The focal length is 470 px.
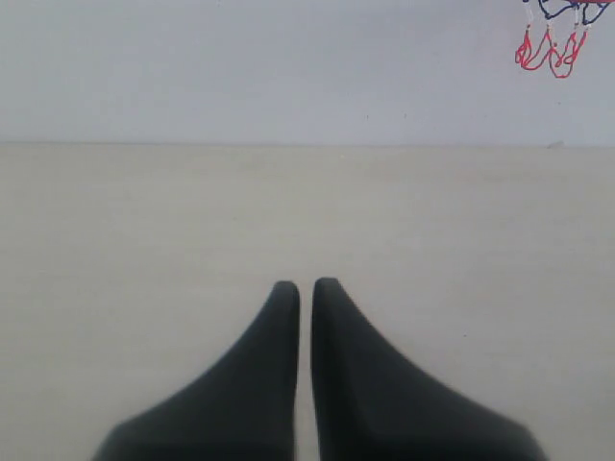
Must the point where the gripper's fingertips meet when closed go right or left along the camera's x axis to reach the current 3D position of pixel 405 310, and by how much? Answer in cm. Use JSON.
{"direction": "right", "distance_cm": 8.2}

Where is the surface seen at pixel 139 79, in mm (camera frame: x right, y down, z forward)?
(-222, -174, 638)

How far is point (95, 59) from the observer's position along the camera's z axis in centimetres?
62.5

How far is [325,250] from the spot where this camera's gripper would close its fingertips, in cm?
35.0

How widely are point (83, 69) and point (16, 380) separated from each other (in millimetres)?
438

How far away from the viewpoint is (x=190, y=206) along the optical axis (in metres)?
0.539

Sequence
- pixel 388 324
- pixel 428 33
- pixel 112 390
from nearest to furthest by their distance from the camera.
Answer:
pixel 112 390, pixel 388 324, pixel 428 33

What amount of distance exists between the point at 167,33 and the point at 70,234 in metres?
0.281

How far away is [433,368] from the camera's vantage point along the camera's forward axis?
34.7 cm

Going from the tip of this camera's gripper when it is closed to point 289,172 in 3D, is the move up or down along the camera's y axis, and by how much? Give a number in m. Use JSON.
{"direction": "up", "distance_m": 0.080}

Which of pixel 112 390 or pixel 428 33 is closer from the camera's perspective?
pixel 112 390

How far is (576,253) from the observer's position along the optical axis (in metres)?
0.462

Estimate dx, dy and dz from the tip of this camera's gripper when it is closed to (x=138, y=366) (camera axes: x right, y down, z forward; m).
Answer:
(-0.123, 0.082, 0.227)

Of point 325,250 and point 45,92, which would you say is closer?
point 325,250

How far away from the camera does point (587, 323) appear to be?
1.256 ft

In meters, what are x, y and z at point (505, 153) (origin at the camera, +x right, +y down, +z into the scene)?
(0.280, -0.078, 0.665)

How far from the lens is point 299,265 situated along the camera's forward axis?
44.8cm

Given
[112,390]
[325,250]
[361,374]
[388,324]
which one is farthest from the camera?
[325,250]

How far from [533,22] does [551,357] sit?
425 mm

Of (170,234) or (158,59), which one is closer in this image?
(170,234)

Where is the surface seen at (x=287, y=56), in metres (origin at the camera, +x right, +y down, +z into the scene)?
(-0.023, -0.200, 0.619)

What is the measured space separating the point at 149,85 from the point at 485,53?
17.46 inches

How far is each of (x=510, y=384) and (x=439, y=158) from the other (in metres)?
0.373

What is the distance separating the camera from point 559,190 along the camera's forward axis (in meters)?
0.571

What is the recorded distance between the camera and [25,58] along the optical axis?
62.6cm

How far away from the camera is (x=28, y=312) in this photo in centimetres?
39.4

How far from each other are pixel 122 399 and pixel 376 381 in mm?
304
